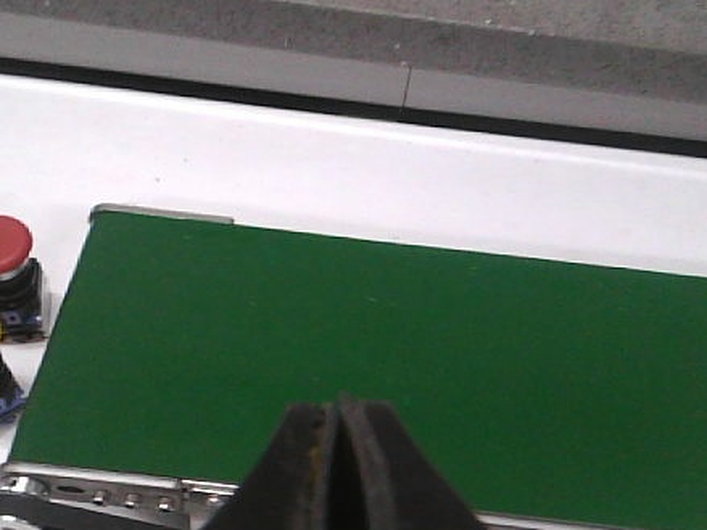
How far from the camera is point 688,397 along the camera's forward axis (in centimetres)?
39.5

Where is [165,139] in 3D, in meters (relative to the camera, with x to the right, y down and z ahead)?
(-0.135, -0.090, 0.565)

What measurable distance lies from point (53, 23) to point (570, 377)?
16.78 inches

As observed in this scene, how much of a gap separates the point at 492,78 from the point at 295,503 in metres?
0.514

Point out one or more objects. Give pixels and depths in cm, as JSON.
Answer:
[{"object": "belt", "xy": [464, 376], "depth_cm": 39.0}, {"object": "white table", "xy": [305, 149], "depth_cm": 57.3}]

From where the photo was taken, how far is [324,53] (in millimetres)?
559

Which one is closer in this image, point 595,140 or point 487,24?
point 487,24

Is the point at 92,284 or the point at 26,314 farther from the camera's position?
the point at 26,314

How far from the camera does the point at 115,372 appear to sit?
37.0cm

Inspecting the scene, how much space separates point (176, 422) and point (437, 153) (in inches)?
12.09

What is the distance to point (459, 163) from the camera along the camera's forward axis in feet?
1.899

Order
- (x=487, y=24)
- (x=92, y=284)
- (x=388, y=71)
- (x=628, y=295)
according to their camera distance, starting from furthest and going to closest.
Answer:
1. (x=388, y=71)
2. (x=487, y=24)
3. (x=628, y=295)
4. (x=92, y=284)

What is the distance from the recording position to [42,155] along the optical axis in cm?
54.4

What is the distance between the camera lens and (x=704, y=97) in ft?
1.831

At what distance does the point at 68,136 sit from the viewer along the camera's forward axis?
55.9cm

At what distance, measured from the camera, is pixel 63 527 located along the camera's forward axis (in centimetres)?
32.9

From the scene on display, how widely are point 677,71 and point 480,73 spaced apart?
0.130m

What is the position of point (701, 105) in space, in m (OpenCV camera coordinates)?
(0.244, -0.112, 0.566)
